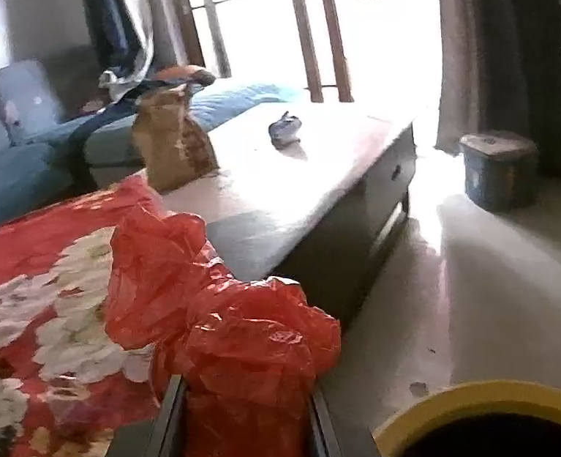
### how far away is point (373, 369) from the camera in this shot
No need to be exact.
1028 mm.

### Estimate the camera's range to point (401, 442). No need to be exact.
281 mm.

### Who's closer to the camera, point (346, 332) or point (91, 188)?
Point (346, 332).

### Depth reading at point (102, 58)? No need to be exact.
2545 mm.

### Point (354, 76) is how far from the camera? No need to be exact.
2450 mm.

### how far apart point (455, 305) and point (373, 369)
No need to be exact.
330 mm.

